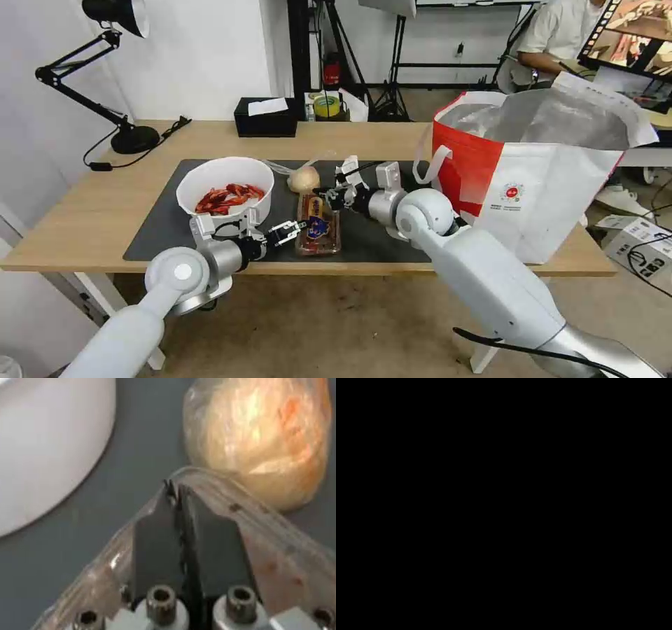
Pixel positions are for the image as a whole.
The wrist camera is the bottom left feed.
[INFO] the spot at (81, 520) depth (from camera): 243mm
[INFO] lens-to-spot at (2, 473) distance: 212mm
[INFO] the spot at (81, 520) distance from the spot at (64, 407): 58mm
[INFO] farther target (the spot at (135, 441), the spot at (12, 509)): the spot at (135, 441)
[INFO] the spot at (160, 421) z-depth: 296mm
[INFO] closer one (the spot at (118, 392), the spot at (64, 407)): the spot at (64, 407)
